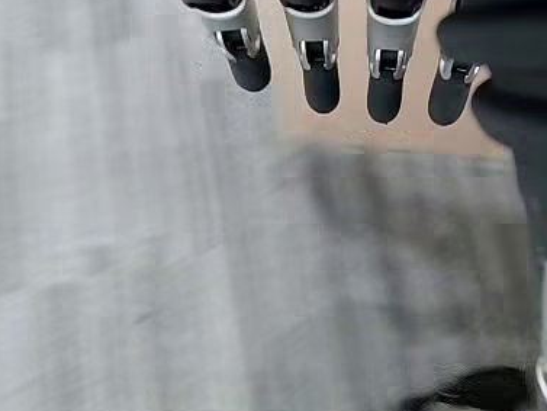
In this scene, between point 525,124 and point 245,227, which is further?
point 245,227

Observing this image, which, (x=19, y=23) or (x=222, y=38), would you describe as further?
(x=19, y=23)

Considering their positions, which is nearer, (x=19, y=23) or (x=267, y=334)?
(x=267, y=334)

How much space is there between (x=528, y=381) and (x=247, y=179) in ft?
1.59

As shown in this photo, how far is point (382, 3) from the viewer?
4.76 inches

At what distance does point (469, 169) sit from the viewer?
2.128ft

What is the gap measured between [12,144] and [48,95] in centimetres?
8.6

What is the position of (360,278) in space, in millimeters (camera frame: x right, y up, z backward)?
(122, -102, -618)

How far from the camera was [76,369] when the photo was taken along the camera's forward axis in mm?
621

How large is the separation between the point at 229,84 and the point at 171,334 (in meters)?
0.37

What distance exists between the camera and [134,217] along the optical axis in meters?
0.67

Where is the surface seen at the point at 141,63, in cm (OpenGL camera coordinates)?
(-18.9, 21.0, -73.0)

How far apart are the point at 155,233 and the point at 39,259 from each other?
151 mm

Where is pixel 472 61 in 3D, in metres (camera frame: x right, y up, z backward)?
(0.028, 0.020, -0.061)

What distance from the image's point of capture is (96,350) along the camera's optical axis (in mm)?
625

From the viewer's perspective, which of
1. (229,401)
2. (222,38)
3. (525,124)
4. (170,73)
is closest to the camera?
(525,124)

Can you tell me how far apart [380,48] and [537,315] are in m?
0.60

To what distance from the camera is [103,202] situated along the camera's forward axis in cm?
67.6

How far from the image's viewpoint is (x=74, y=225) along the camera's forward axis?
2.204 feet

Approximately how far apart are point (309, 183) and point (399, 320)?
9.16 inches

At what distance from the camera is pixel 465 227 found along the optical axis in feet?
2.06

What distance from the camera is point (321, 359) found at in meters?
0.59

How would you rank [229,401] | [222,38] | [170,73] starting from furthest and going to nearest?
[170,73] → [229,401] → [222,38]
